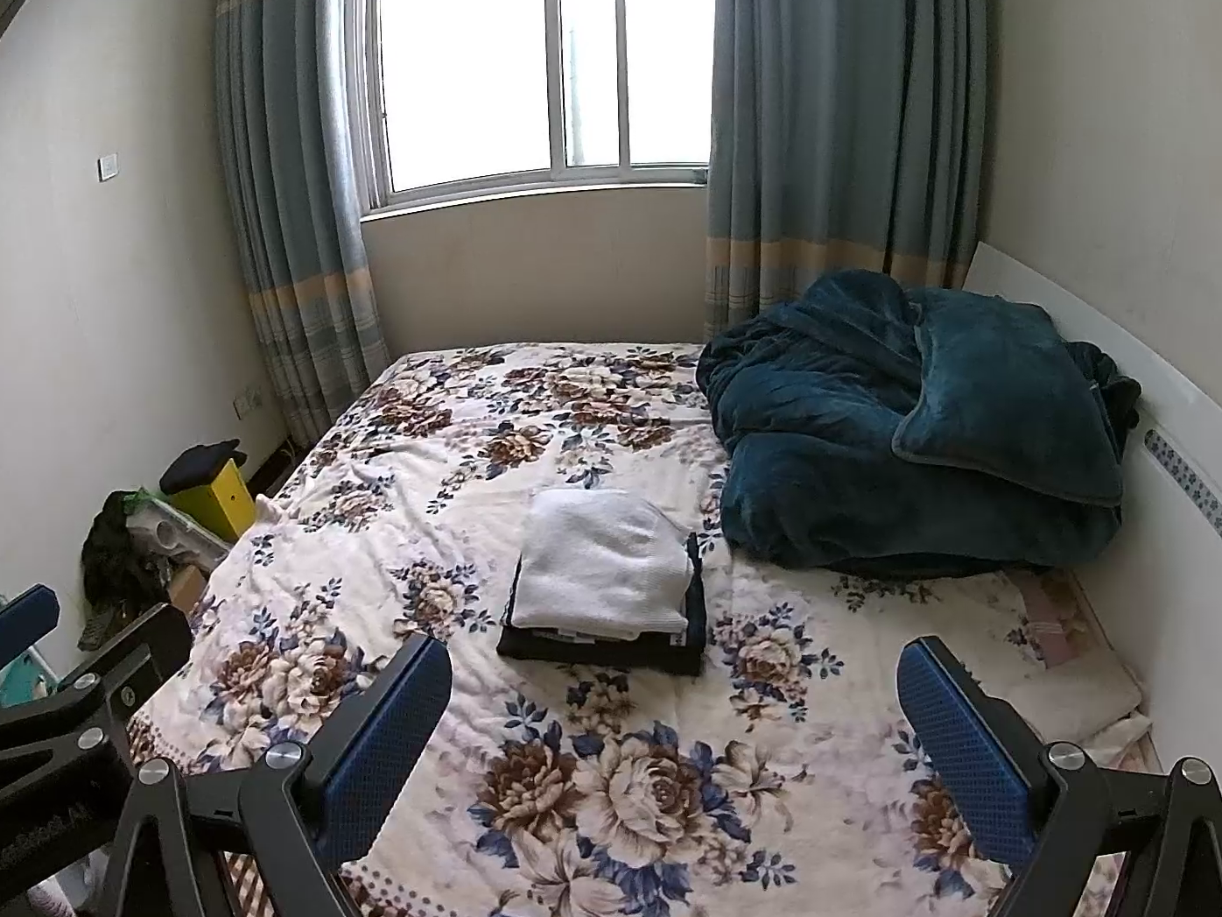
Q1. Gust hitting the yellow box at (x=221, y=504) on its centre-facing side: would it move right or left in the photo?
A1. left

Q2. A person stands in front of the camera, facing it. Which of their hands, right or left, is farther from the yellow box at (x=221, y=504)?
A2. left

